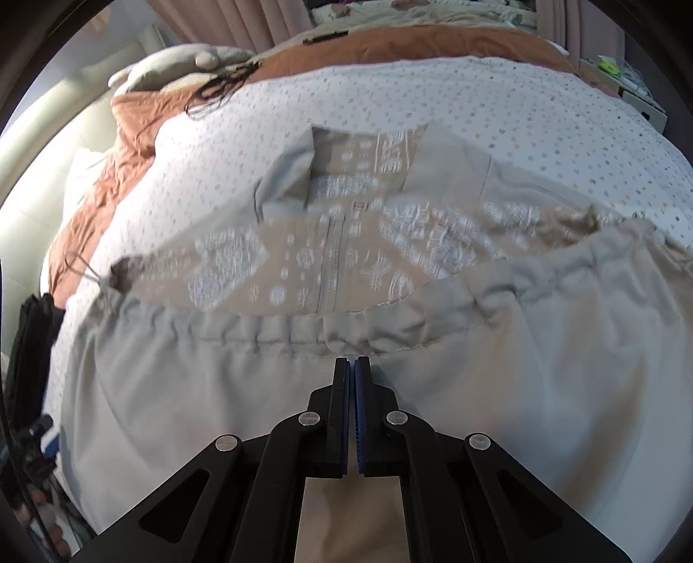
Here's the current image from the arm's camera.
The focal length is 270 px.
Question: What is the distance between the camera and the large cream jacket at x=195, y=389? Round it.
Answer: 15 centimeters.

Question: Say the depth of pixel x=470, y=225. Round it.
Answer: 16 centimeters.

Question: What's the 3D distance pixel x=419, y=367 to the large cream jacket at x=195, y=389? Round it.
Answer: 14 centimeters.

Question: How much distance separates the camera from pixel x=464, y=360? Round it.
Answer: 13 centimeters.

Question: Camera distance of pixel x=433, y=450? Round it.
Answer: 6 centimeters.

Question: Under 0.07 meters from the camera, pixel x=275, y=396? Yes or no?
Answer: No.

